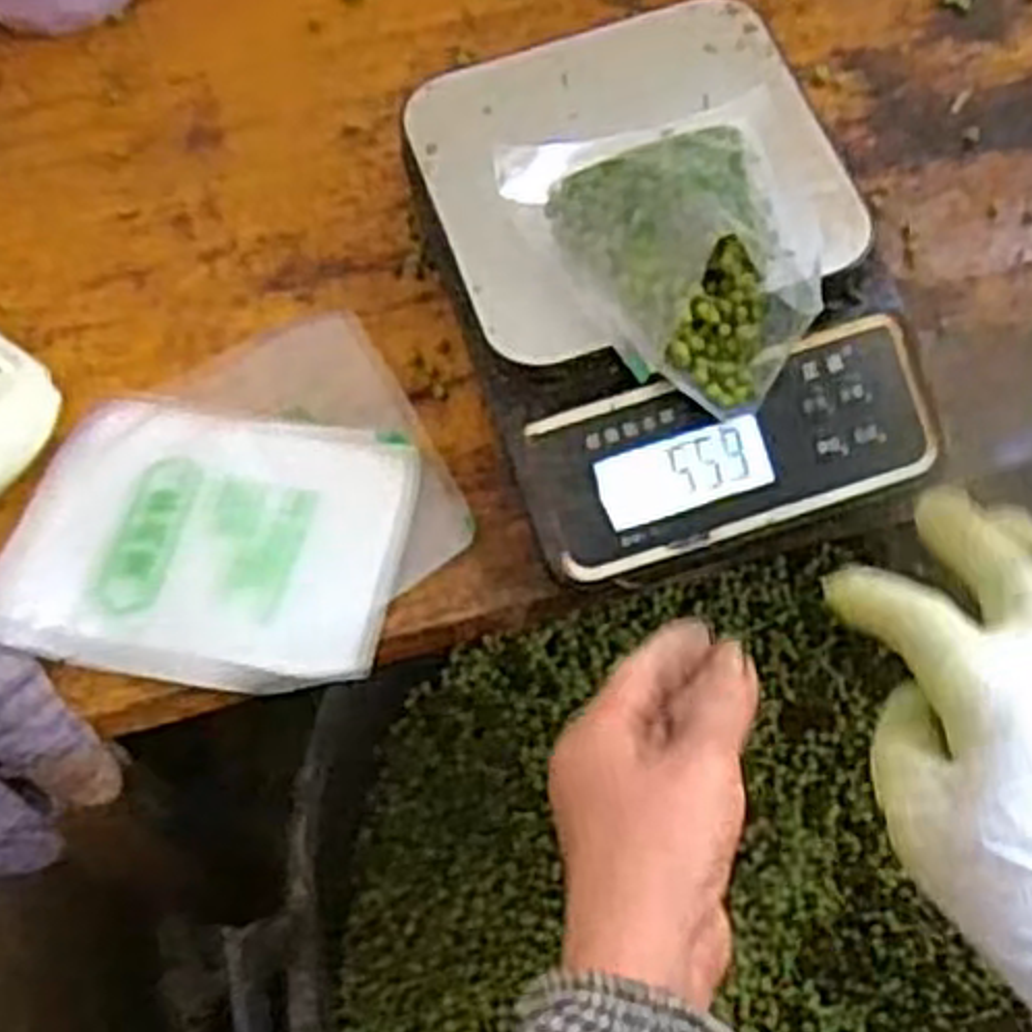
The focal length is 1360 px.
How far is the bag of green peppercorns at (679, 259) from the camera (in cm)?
46.0
